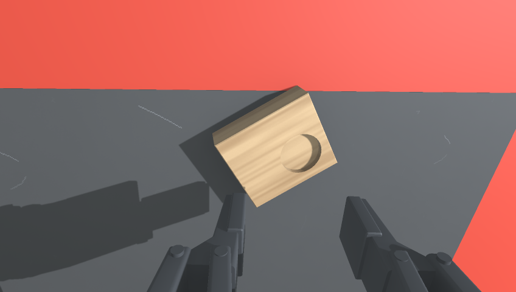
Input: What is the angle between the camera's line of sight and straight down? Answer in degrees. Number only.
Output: 28
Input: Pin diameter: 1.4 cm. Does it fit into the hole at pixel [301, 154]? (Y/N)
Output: Y
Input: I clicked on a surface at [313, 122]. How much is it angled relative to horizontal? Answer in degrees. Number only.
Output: 0
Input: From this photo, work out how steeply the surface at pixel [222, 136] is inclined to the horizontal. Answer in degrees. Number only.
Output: 90
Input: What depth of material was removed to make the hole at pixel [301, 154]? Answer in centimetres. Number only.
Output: 0.4
